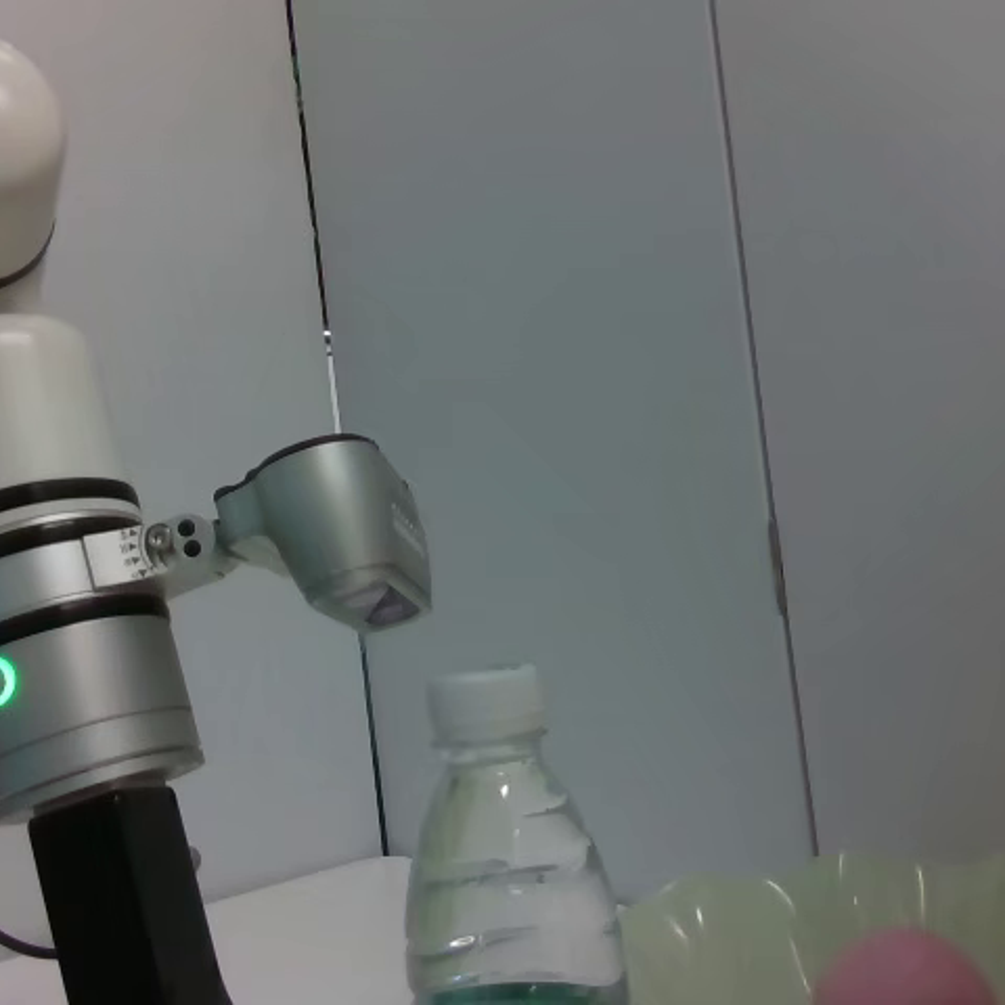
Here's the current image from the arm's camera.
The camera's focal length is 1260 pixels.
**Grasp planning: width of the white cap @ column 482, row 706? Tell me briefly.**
Something like 1.9 centimeters.

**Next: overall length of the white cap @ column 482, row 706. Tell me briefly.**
around 3.0 centimeters

